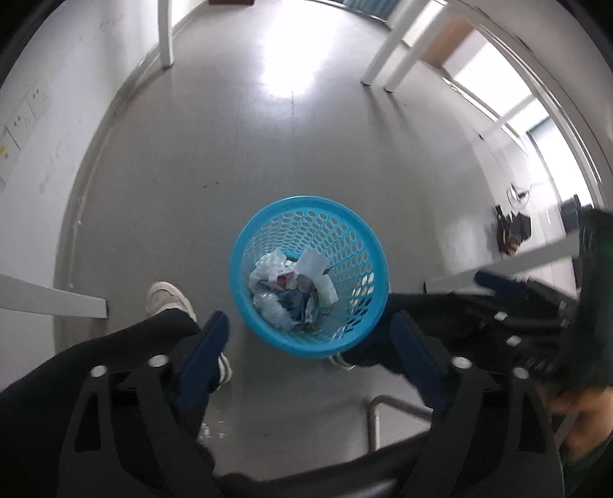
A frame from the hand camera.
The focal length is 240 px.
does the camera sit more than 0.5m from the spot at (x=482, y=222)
yes
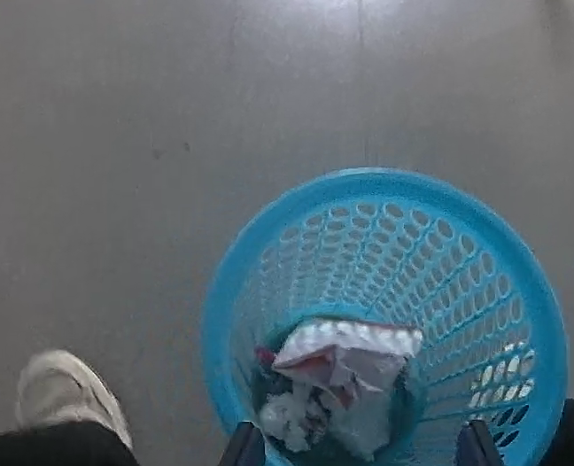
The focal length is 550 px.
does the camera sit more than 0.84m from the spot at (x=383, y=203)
no
